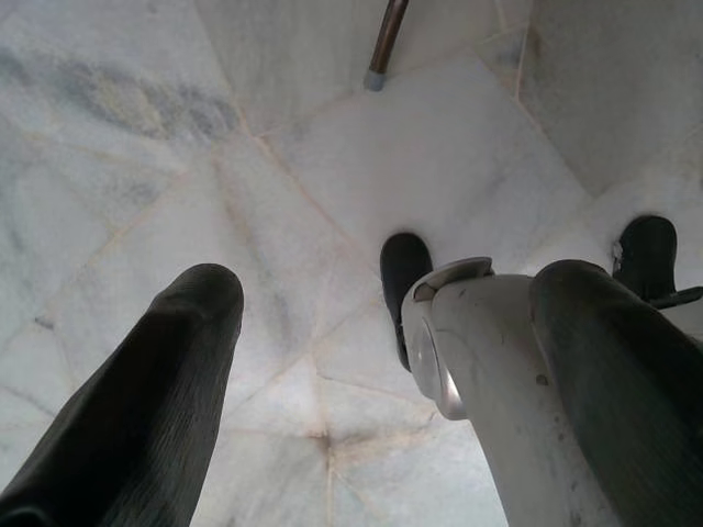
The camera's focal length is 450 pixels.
Prompt: Range to pixel (579, 216), in m?
Response: ~0.594 m

Prompt: Range to pixel (263, 63), in m?
Response: ~0.585 m

Prompt: Range to pixel (588, 419), in m?
Response: ~0.080 m

Prompt: Range to pixel (24, 275), in m?
Response: ~0.644 m

Prompt: Range to pixel (462, 69), in m?
Response: ~0.578 m

Prompt: Range to pixel (71, 110), in m?
Response: ~0.611 m

